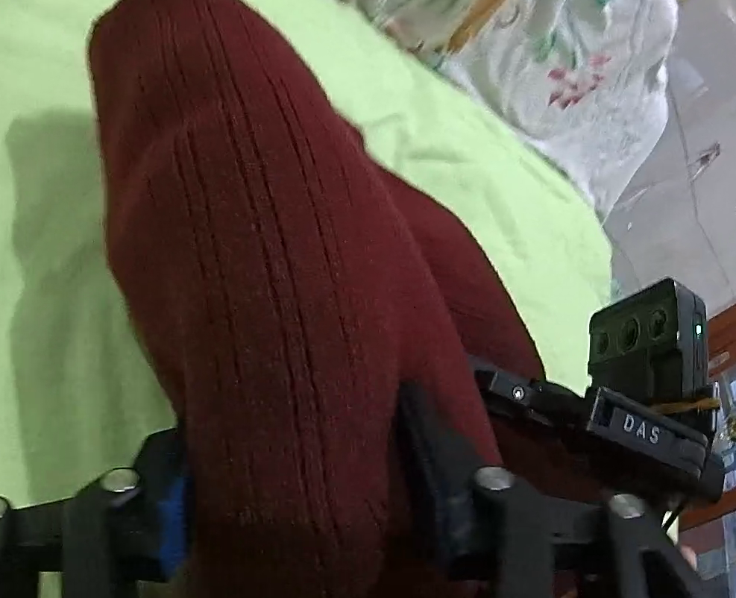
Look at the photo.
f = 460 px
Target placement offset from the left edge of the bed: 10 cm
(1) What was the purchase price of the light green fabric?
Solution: The price of the light green fabric cannot be determined from the photo.
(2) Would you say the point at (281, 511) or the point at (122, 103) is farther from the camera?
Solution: The more distant is the point at (122, 103).
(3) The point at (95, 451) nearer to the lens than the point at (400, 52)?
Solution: yes
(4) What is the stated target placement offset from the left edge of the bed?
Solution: The stated target placement offset is 10 cm.
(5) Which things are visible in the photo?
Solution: The photo shows a dark red ribbed fabric item, a light green cloth, a white cloth with a floral pattern, black gripper parts, a black device with a small green light, and part of a pale floor.
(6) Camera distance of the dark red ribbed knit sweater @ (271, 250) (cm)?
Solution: Roughly 9.3 cm.
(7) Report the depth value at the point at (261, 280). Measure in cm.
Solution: Close to 9.2 cm.
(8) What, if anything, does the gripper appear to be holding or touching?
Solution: The gripper appears to be holding a dark red ribbed fabric item between its jaws.
